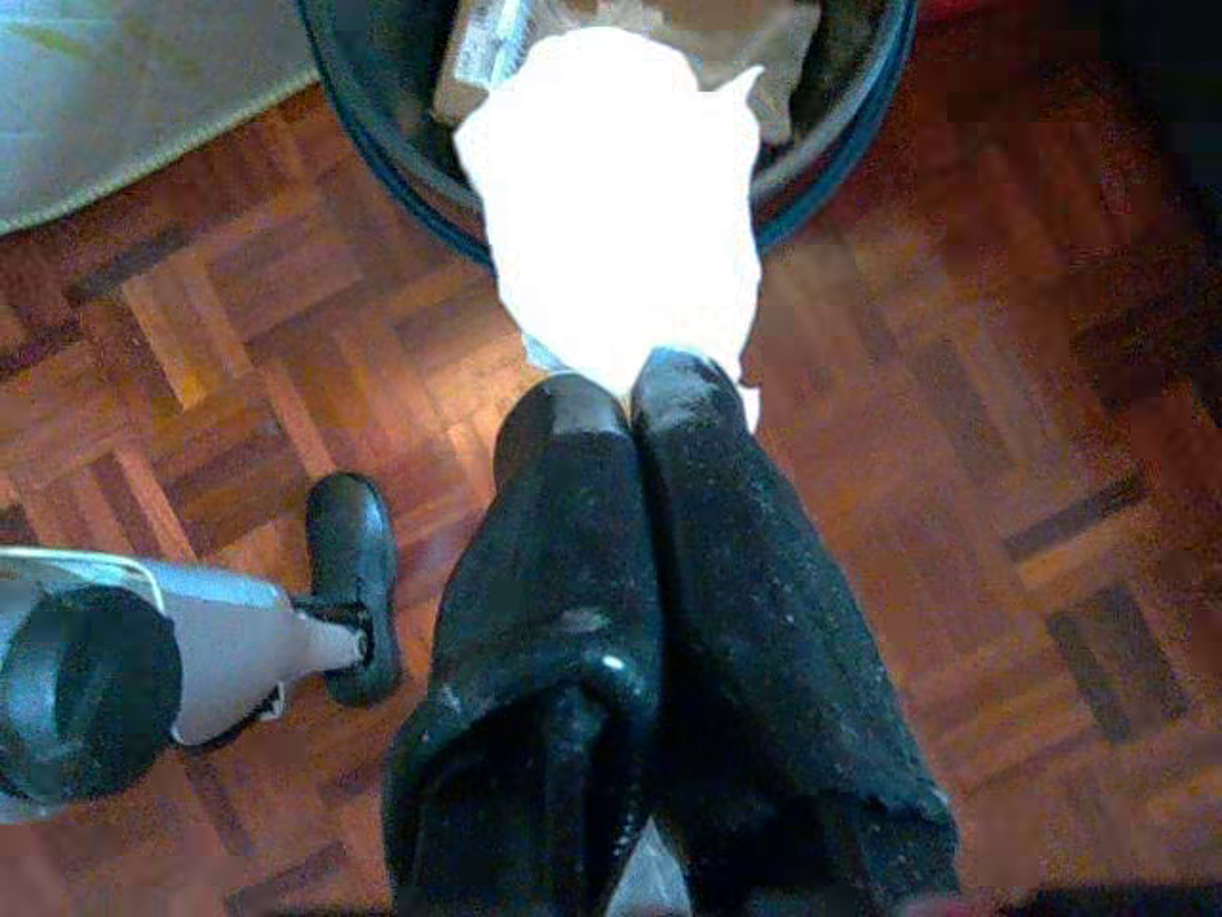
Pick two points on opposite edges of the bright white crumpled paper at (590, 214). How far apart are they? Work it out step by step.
Physical size: about 4.1 cm
Opposite edges: (483, 213), (750, 216)
Size in pixels = sqrt((750 - 483)^2 + (216 - 213)^2) = 267 px
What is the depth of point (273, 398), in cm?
66.3
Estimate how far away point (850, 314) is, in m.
0.636
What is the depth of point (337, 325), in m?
0.656
